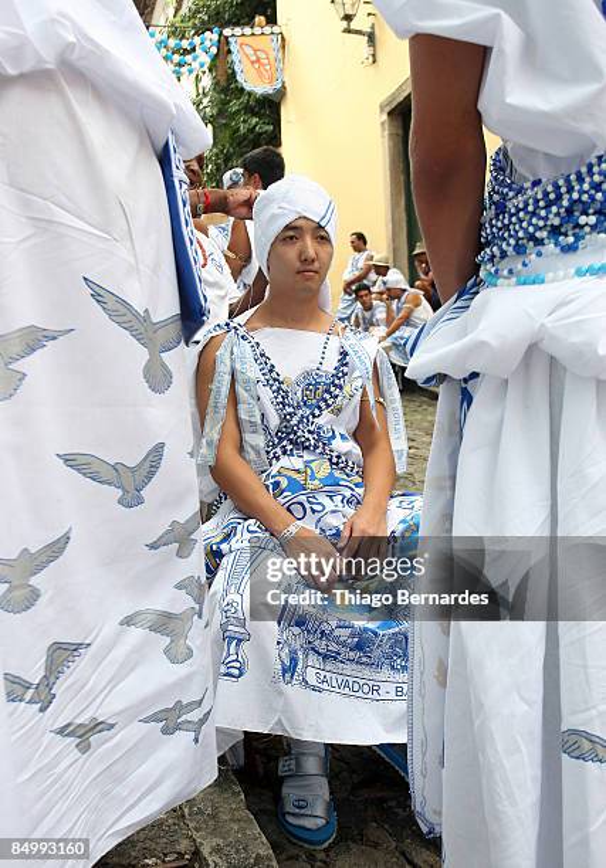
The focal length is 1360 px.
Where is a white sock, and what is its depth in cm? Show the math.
Location: (307, 783)
Edge pixels: (307, 742), (307, 827)
Size in the image = 827 - 742 = 85 px
True size: about 15.4 cm
Depth = focal length * true size / size in the image = 1360 * 15.4 / 85 = 246.4 cm
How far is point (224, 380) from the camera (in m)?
2.675
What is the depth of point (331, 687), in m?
2.397
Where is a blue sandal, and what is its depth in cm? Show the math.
Location: (307, 803)
Edge pixels: (298, 753), (312, 848)
Size in the image = sqrt((312 - 298)^2 + (848 - 753)^2) = 96 px
True size: about 17.3 cm
Depth = focal length * true size / size in the image = 1360 * 17.3 / 96 = 245.1 cm
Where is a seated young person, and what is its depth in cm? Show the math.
Location: (300, 499)
Edge pixels: (288, 182), (311, 846)
Size in the image = sqrt((311 - 288)^2 + (846 - 182)^2) = 664 px
True size: about 129.2 cm
Depth = focal length * true size / size in the image = 1360 * 129.2 / 664 = 264.6 cm
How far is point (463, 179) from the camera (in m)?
1.846
